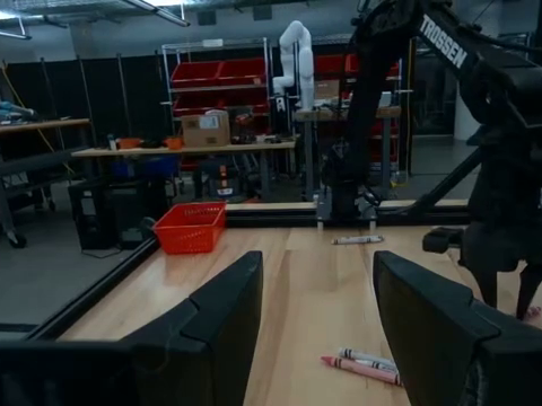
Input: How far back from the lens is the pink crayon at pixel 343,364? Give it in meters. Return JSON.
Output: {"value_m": 0.369}
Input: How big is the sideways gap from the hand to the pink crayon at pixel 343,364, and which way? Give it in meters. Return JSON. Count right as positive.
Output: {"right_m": 0.040}
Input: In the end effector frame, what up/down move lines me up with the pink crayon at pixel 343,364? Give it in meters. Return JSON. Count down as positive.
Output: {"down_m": 0.222}
